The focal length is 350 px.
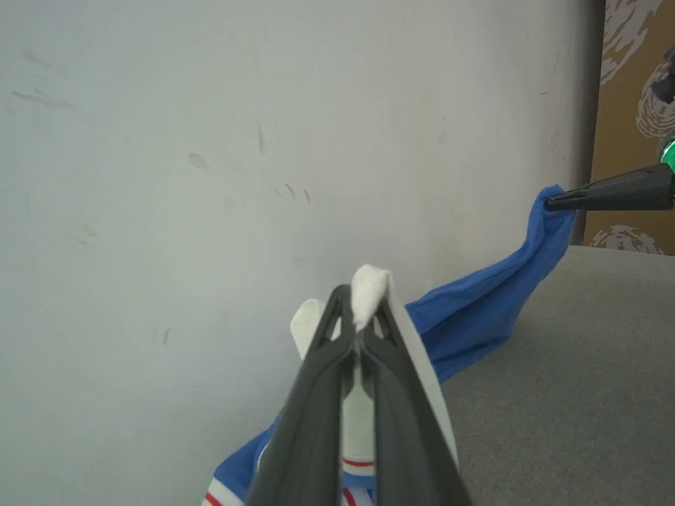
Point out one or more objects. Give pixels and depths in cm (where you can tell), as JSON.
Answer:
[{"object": "pale wall", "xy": [131, 175], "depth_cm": 26.2}, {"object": "garment", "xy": [482, 308]}]

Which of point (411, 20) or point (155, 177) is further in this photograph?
point (411, 20)

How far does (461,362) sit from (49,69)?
1.329 feet

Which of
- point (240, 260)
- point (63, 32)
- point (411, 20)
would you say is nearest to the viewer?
point (63, 32)

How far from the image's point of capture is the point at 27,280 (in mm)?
240

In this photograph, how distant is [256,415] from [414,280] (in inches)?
10.10

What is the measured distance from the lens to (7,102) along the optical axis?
215mm

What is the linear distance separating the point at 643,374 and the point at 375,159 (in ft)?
1.089

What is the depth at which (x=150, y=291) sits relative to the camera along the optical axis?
28.7 cm

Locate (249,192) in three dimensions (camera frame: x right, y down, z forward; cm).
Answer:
(-7.8, -5.4, 31.6)

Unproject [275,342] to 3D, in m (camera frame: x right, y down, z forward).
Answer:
(-0.064, 0.093, 0.369)

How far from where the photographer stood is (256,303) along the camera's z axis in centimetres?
34.5

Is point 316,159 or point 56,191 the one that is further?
point 316,159

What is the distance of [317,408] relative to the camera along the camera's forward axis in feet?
0.212

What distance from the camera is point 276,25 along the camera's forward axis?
0.299m

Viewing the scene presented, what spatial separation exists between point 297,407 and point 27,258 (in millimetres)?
263

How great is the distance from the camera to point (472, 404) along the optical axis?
0.308 metres

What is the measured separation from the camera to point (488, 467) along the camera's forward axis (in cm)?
25.1
